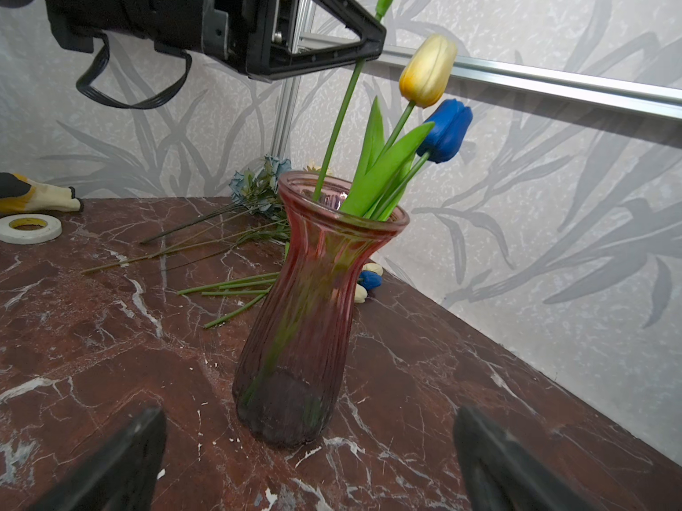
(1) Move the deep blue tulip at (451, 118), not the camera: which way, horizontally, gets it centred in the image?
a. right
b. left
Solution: b
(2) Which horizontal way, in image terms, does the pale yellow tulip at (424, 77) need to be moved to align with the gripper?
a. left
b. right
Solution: a
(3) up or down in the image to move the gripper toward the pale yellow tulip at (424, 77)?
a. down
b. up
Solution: b
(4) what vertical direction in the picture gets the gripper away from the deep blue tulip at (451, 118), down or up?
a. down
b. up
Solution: a
